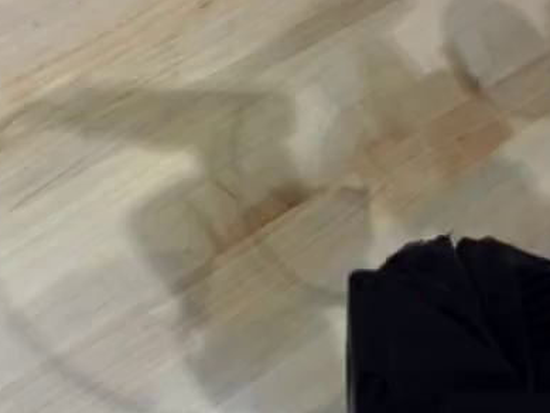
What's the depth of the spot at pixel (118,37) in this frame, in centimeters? 34.0
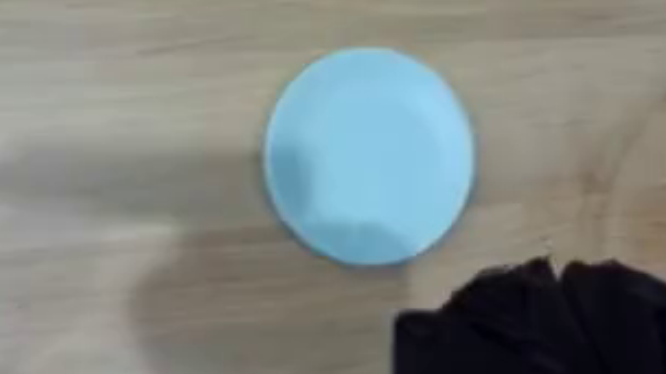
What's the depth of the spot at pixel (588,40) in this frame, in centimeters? 46.6
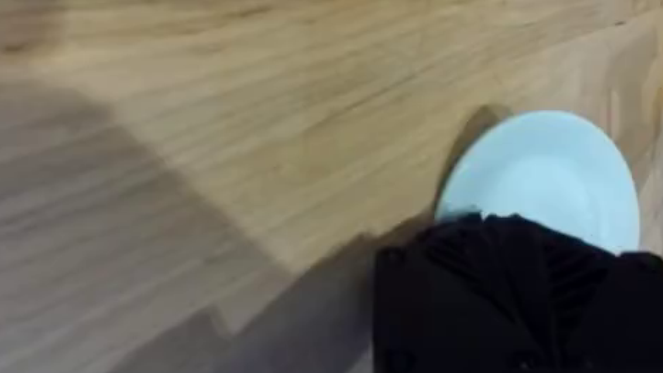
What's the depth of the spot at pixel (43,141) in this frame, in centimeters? 9.2
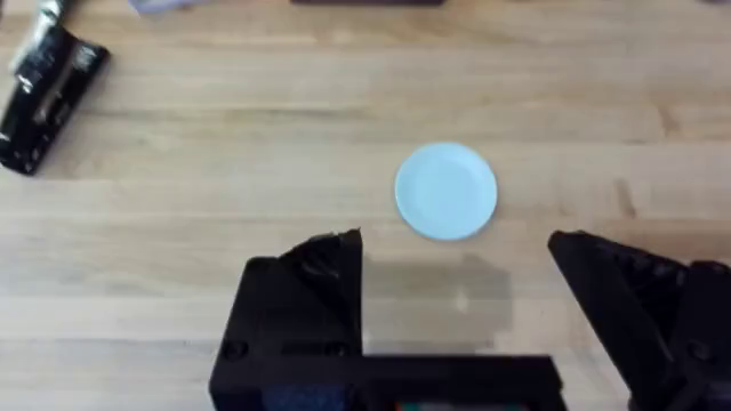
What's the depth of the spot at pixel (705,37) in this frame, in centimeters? 51.0
